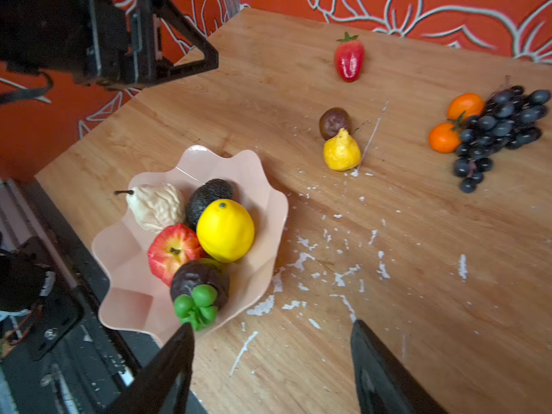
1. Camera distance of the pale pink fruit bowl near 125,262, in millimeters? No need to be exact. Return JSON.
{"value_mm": 310}
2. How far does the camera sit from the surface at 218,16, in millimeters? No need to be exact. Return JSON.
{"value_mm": 716}
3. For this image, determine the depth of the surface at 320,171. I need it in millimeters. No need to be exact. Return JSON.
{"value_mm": 381}
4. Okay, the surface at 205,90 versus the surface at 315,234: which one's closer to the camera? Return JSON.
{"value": "surface at 315,234"}
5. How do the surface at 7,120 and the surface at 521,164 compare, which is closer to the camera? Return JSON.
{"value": "surface at 521,164"}
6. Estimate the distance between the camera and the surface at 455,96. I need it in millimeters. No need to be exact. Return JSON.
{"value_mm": 407}
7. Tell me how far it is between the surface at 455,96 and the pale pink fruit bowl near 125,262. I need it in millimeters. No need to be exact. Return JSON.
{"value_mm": 585}
